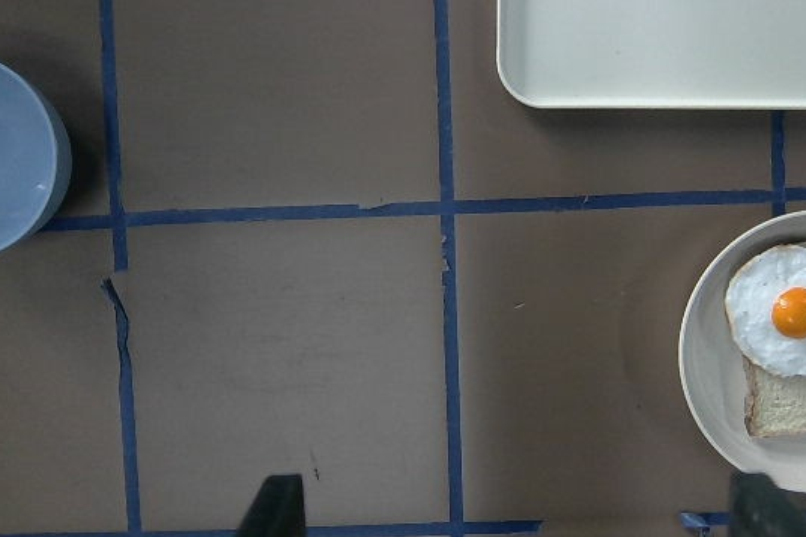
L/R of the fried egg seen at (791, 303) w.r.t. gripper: Right
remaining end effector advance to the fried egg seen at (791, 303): 31.4 centimeters
